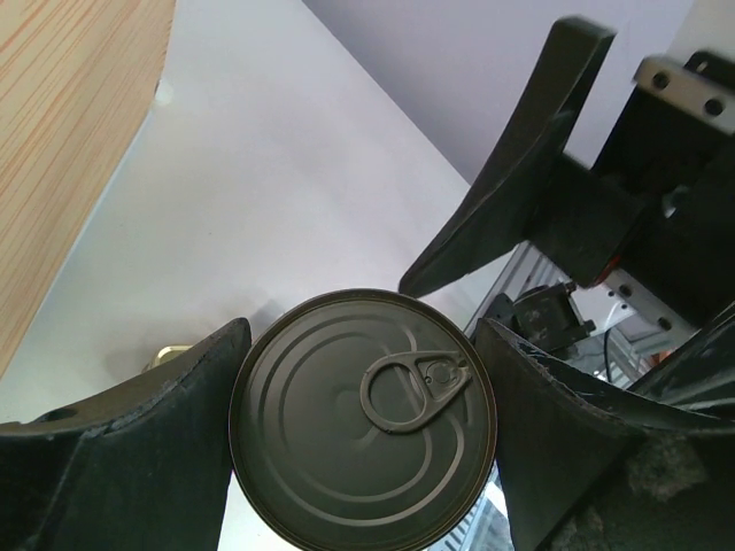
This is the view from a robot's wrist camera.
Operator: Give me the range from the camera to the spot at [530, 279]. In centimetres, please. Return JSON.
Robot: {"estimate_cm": 74.5}
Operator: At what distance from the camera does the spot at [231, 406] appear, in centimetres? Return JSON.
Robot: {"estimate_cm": 12.1}
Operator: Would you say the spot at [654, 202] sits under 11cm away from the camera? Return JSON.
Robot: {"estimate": false}
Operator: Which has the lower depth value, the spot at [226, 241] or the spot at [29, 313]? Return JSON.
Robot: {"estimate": "spot at [29, 313]"}
